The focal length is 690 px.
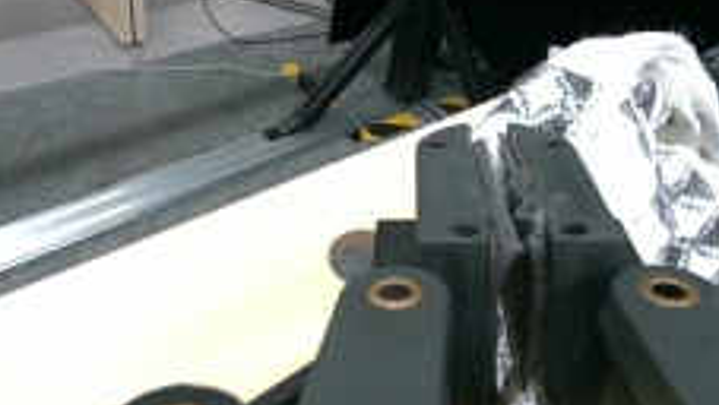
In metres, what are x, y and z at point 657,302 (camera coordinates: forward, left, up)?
(0.068, -0.030, -0.010)

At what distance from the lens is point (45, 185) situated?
129.6 cm

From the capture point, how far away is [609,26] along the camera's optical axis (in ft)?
3.868

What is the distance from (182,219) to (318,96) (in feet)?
1.242

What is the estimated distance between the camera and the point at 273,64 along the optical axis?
1.633m

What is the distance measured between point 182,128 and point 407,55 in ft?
1.619

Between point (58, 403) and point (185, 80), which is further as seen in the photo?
point (185, 80)

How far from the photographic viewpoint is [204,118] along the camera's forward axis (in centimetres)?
147.6

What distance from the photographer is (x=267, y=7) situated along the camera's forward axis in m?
1.811

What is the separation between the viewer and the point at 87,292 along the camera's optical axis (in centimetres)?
41.0

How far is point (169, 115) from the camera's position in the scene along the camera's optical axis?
4.805 feet

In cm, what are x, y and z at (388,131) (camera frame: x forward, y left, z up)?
(152.2, -6.6, 15.9)

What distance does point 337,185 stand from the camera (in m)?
0.495

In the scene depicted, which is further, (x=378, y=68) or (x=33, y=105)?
(x=378, y=68)

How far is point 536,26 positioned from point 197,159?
0.714 meters

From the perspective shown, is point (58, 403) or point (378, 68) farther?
point (378, 68)

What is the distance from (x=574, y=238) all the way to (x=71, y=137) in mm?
1433

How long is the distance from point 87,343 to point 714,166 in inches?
13.25

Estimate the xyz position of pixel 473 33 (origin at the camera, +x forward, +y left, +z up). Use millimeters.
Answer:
(1442, -247, 365)

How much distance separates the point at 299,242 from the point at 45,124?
111.2cm

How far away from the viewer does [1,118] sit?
1.390m

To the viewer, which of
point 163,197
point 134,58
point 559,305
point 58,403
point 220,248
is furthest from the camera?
point 134,58

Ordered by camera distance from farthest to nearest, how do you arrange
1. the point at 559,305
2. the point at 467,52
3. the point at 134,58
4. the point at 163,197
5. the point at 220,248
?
the point at 134,58 → the point at 467,52 → the point at 163,197 → the point at 220,248 → the point at 559,305
